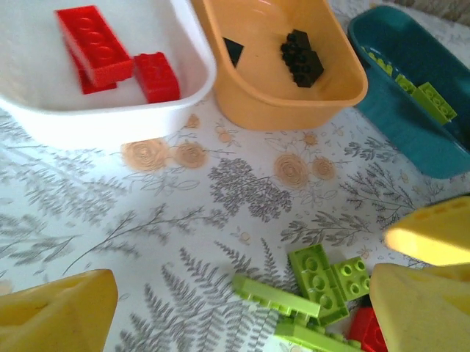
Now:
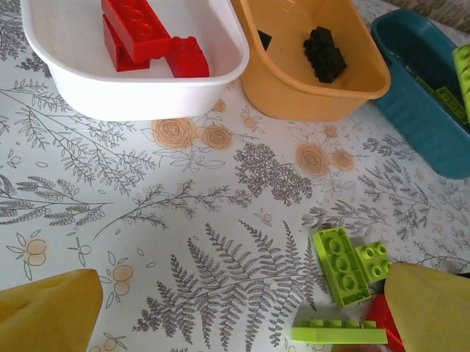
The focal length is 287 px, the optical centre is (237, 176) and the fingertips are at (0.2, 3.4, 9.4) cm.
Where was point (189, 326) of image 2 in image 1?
out of view
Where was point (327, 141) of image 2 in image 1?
[307, 149]
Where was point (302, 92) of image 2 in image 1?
[274, 106]
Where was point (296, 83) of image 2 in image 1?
[267, 99]
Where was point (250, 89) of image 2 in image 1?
[223, 102]
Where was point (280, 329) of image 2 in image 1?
[261, 351]
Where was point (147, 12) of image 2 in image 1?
[106, 34]
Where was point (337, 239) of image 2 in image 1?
[314, 257]
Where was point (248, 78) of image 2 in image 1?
[220, 92]
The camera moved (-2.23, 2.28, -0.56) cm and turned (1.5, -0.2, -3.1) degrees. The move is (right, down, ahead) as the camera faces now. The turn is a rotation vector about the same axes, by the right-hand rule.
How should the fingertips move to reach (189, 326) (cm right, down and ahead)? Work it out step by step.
Match in image 1: out of view, so can't triangulate
Depth ≈ 19.8 cm
Right of the camera ≈ -3.3 cm
Down from the camera ≈ 10.5 cm
From the fingertips = (right, down, depth) - fingertips = (-3.3, 10.5, 19.8) - (0.2, 3.4, 9.4) = (-3.5, 7.1, 10.4) cm
Between the fingers? no
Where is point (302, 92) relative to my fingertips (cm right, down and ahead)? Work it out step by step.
Match in image 1: (274, 106)
Lens distortion: small
Without the rotation = (274, 106) rotated by (-1.5, 0.2, 3.1) degrees = (278, 116)
Shift in x = 278 - 302 = -24 px
Pixels from centre = 278 - 237 = 41 px
Depth = (focal length · move right - pixels from centre · move ahead) / shift = (287 · (-2.23) - 41 · (-0.56)) / (-24) = (-640.01 - (-22.96)) / (-24) = -617.05 / (-24) = 25.7 cm
Right of the camera = (x - centre x) · depth / focal length = (302 - 237) · 25.7 / 287 = 5.8 cm
Down from the camera = (y - centre y) · depth / focal length = (92 - 176) · 25.7 / 287 = -7.5 cm
From the fingertips = (right, down, depth) - fingertips = (5.8, -7.5, 25.7) - (0.2, 3.4, 9.4) = (5.6, -10.9, 16.3) cm
Between the fingers? no
